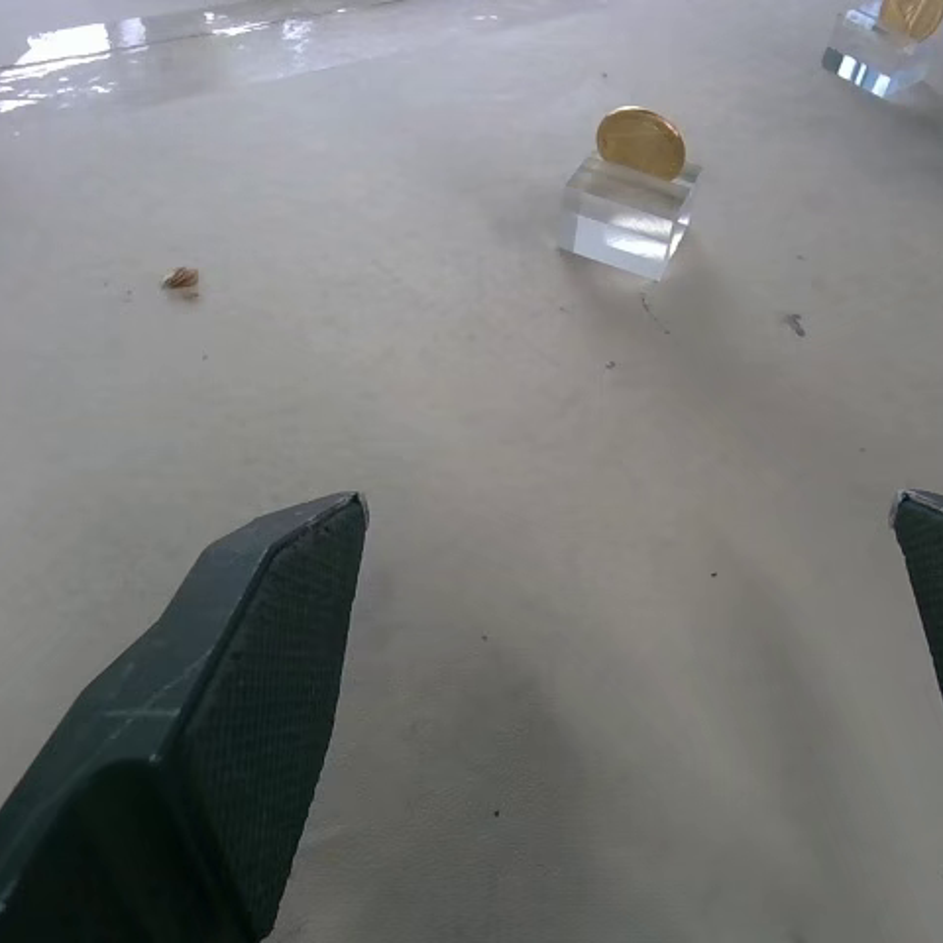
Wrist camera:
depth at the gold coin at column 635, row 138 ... 21 cm
